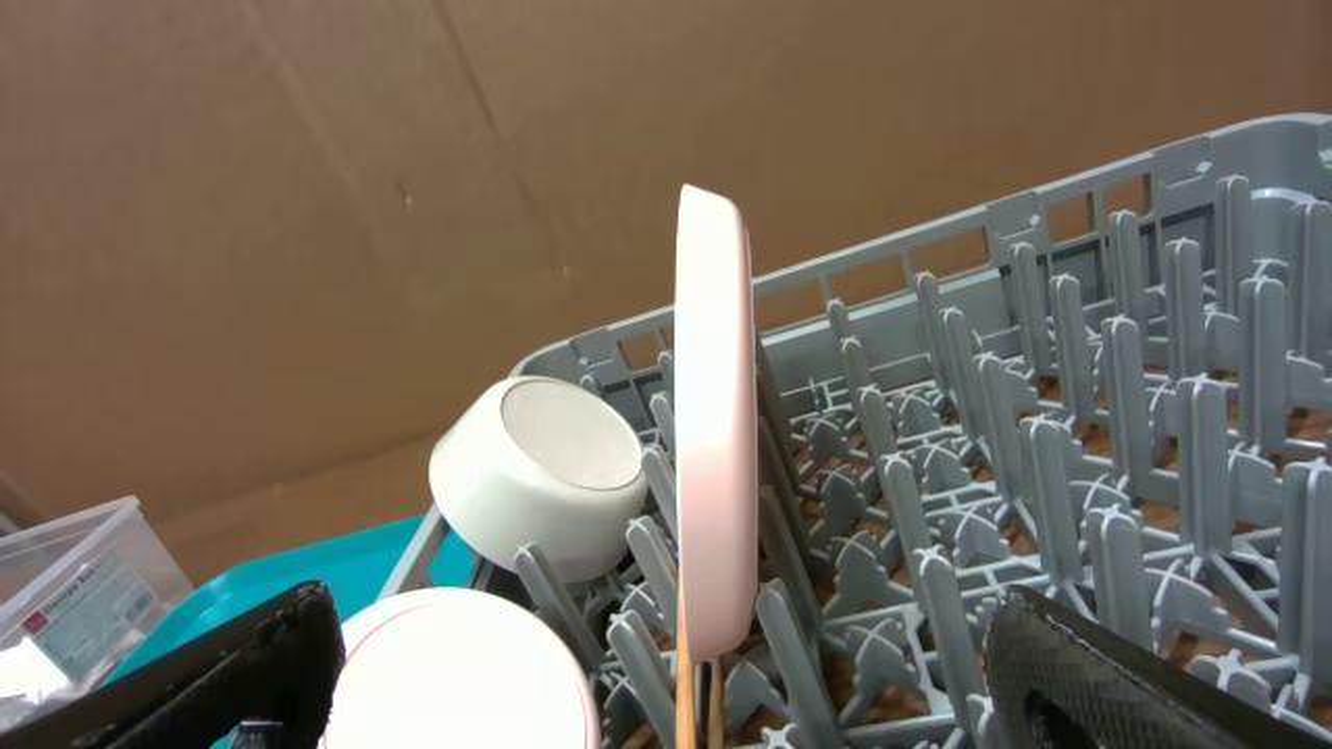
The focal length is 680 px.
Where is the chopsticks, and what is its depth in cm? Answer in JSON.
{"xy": [683, 716], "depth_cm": 23.5}
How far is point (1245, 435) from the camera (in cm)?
29.4
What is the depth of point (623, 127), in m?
0.544
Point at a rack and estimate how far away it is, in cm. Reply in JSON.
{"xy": [1166, 177], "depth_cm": 38.8}
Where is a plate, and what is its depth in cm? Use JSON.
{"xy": [714, 417], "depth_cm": 18.5}
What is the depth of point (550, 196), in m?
0.575
